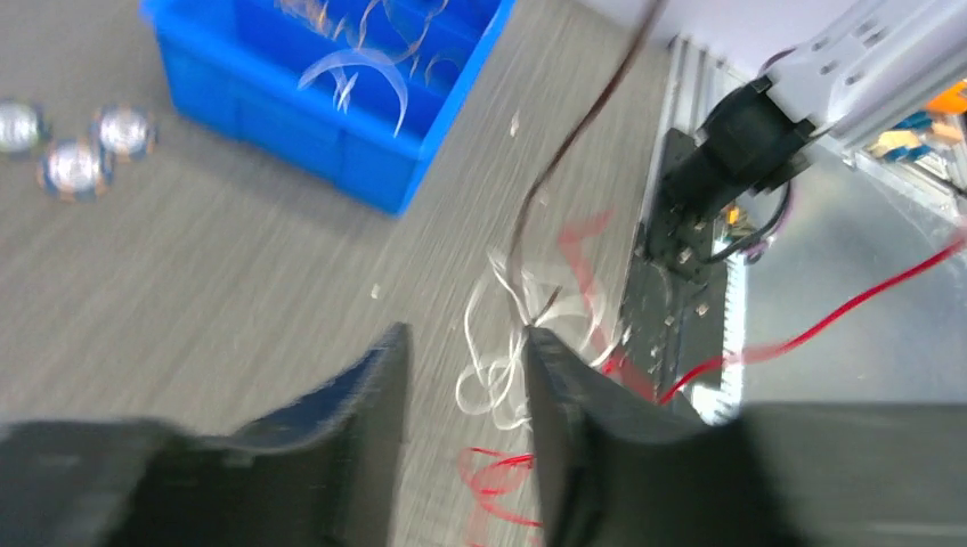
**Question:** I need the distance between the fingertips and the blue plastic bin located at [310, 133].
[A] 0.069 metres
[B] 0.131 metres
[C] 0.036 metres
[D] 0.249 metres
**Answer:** [D] 0.249 metres

